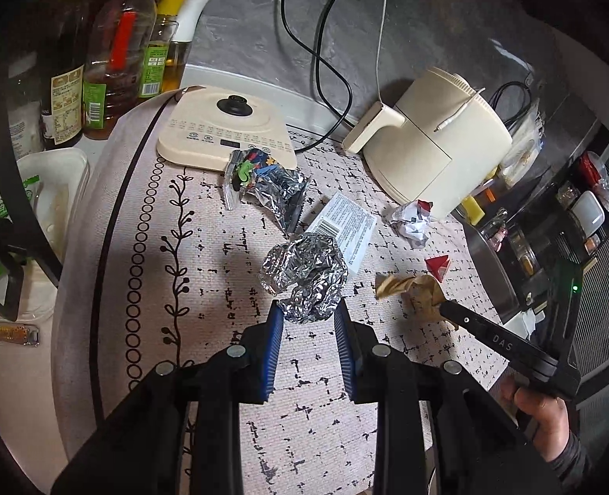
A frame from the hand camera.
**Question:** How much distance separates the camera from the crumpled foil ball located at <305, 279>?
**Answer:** About 11.1 centimetres

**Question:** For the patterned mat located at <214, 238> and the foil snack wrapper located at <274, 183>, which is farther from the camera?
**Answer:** The foil snack wrapper

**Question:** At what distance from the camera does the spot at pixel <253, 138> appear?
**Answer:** About 27.6 centimetres

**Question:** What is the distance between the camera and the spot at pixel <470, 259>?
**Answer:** About 46.6 centimetres

